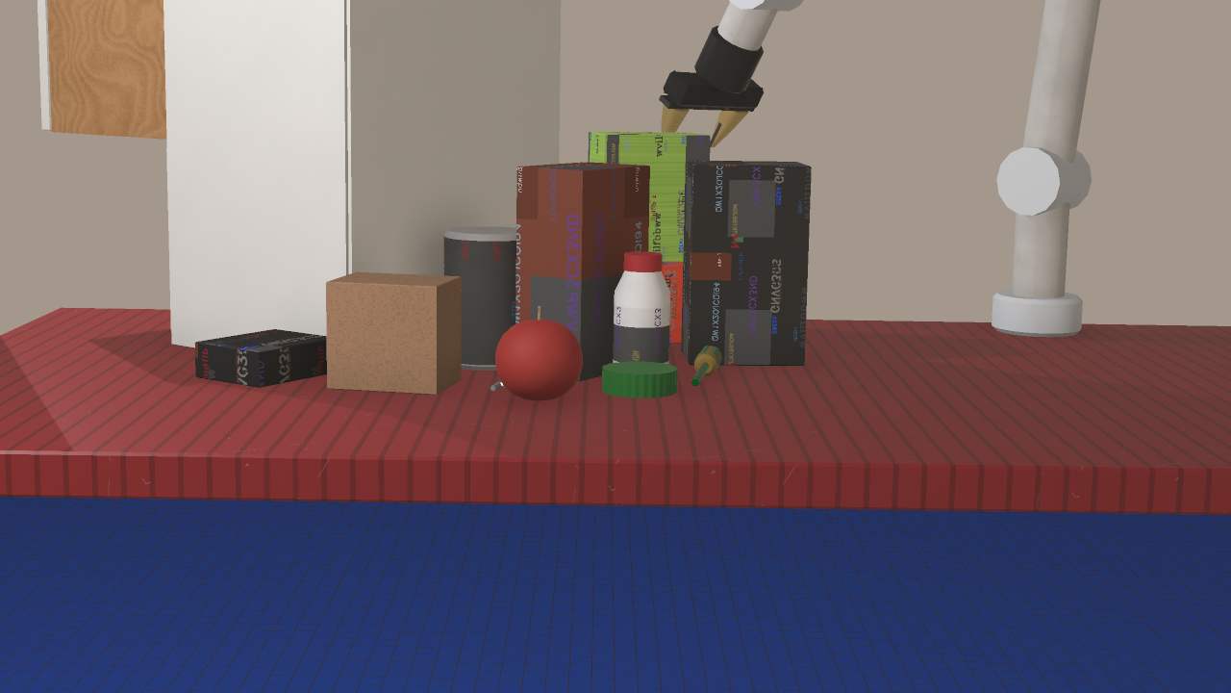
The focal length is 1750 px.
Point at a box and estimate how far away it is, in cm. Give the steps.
Position in the image: (393, 332)
Edge pixels: (326, 333), (461, 333)
Size in the image = 461 - 326 = 135 px
Real size: about 10.2 cm
Distance = focal length * real size / size in the image = 1750 * 10.2 / 135 = 132.2 cm
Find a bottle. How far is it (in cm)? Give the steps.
Position in the image: (641, 311)
Edge pixels: (641, 360), (643, 251)
Size in the image = sqrt((643 - 641)^2 + (360 - 251)^2) = 109 px
Real size: about 8.5 cm
Distance = focal length * real size / size in the image = 1750 * 8.5 / 109 = 136.5 cm
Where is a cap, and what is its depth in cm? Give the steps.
Position in the image: (640, 379)
Edge pixels: (602, 379), (676, 379)
Size in the image = 676 - 602 = 74 px
Real size: about 5.6 cm
Distance = focal length * real size / size in the image = 1750 * 5.6 / 74 = 132.4 cm
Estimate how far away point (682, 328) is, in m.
1.508
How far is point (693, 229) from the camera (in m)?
1.433
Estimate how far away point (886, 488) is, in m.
1.107
